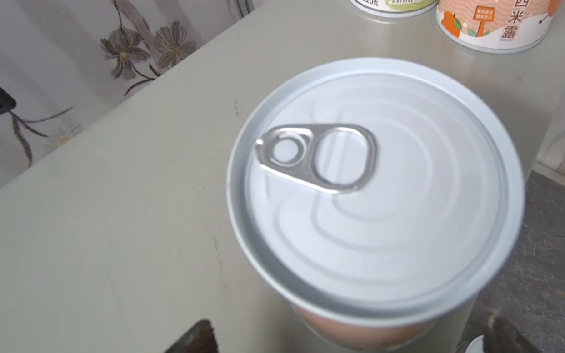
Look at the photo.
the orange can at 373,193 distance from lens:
8.4 cm
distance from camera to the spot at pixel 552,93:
14.6 cm
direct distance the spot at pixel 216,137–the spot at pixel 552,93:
19.1 cm
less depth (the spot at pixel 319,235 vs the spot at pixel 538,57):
the spot at pixel 319,235
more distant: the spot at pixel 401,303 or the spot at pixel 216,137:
the spot at pixel 216,137
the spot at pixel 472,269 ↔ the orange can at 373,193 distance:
3.1 cm
